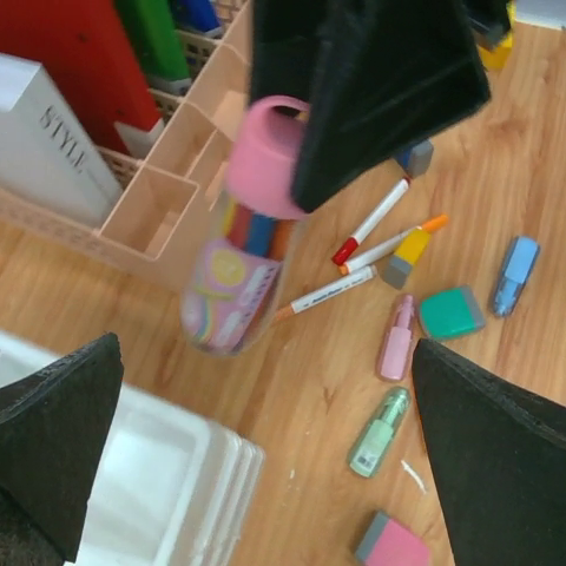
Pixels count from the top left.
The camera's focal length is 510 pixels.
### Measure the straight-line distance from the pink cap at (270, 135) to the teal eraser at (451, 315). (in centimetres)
approx. 33.0 centimetres

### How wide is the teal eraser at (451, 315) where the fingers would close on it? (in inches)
approx. 2.1 inches

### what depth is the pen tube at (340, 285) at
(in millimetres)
approx. 503 millimetres

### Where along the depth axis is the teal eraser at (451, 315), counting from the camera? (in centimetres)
approx. 47.0 centimetres

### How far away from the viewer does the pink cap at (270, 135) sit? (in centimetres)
approx. 19.8 centimetres

